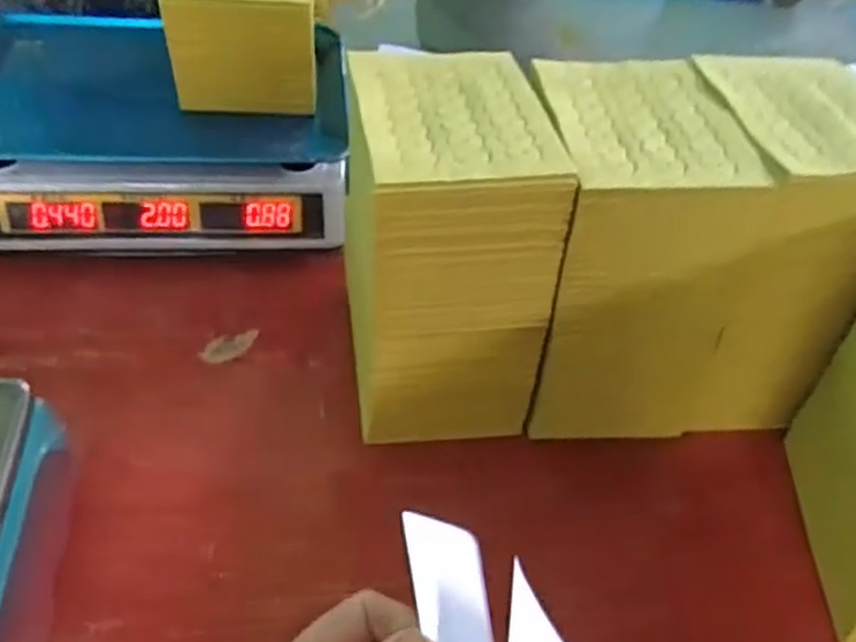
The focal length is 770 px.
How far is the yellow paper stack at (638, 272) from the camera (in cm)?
56.2
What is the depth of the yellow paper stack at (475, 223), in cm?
54.6
